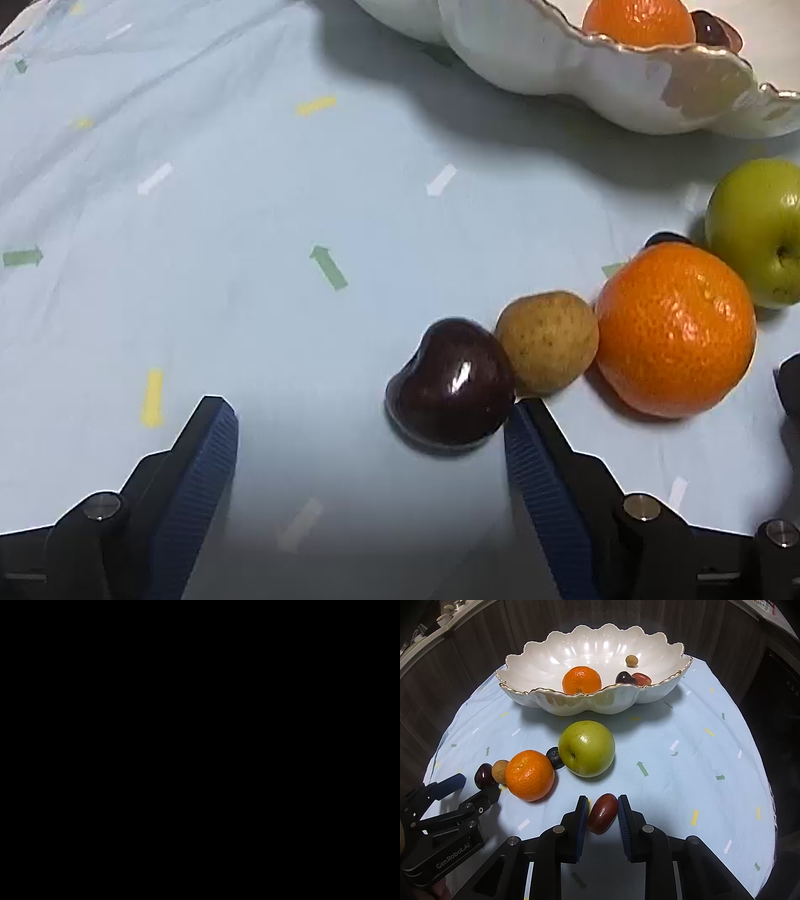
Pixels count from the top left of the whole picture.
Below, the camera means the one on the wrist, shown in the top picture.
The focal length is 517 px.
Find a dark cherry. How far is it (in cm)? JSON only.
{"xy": [450, 396], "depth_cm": 10.5}
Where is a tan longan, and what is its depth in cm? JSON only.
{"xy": [547, 343], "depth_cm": 11.3}
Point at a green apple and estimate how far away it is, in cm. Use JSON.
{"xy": [770, 234], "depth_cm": 11.7}
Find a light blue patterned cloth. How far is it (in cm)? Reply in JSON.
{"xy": [176, 224], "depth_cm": 15.1}
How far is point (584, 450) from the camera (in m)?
0.118
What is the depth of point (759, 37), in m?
0.198
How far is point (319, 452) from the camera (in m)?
0.118
